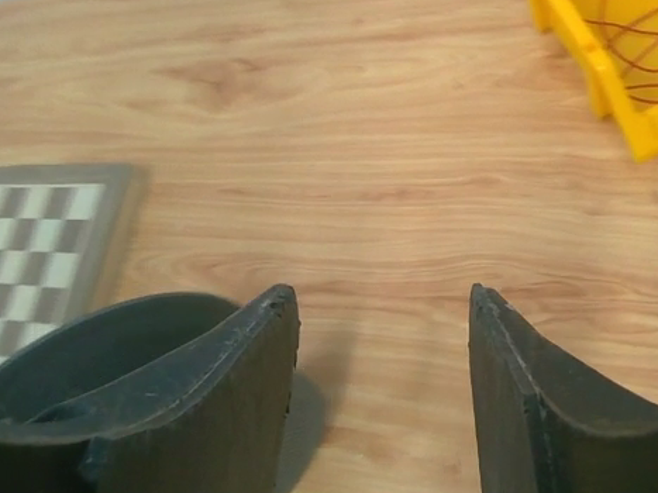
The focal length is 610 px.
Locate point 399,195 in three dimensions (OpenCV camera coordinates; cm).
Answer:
(5.3, -3.8, 44.5)

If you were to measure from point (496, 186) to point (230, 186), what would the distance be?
0.227 meters

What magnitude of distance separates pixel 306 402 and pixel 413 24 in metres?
0.312

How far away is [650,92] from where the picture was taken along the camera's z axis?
382mm

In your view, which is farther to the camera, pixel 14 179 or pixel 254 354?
pixel 14 179

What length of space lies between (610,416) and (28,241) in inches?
22.99

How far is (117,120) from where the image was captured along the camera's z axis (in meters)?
0.617

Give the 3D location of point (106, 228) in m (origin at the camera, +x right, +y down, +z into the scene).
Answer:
(-0.185, -0.015, 0.534)

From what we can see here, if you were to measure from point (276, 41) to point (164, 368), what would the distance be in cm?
50.3

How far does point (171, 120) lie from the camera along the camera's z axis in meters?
0.583

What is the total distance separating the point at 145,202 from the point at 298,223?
0.163 meters

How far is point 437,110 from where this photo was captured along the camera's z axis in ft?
1.492

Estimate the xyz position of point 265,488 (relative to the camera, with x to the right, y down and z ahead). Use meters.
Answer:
(-0.012, 0.047, 0.122)

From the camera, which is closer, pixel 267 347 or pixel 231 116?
pixel 267 347

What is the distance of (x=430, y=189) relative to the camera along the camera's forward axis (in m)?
0.435

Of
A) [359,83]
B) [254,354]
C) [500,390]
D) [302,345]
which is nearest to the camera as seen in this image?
[500,390]

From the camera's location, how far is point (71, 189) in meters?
0.570

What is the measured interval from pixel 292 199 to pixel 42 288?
0.755ft

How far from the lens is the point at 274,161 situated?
0.510 m

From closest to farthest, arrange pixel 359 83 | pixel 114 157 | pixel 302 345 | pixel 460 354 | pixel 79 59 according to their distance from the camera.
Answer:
pixel 460 354, pixel 302 345, pixel 359 83, pixel 114 157, pixel 79 59

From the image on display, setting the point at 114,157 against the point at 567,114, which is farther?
the point at 114,157

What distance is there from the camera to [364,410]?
0.402 meters

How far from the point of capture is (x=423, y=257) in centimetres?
42.0
